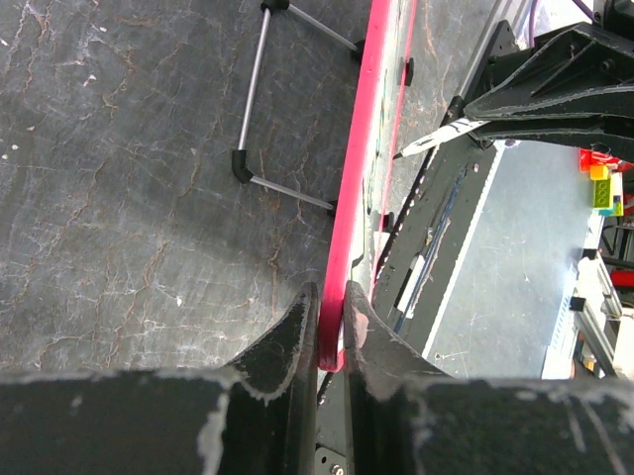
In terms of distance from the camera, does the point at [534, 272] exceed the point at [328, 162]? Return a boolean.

True

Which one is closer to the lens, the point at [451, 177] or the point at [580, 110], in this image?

The point at [580, 110].

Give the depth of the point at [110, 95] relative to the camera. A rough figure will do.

27 cm.

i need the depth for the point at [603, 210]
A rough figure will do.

89 cm.

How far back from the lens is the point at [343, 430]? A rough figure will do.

5 cm.

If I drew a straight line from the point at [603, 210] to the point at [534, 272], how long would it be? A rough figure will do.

35 cm.

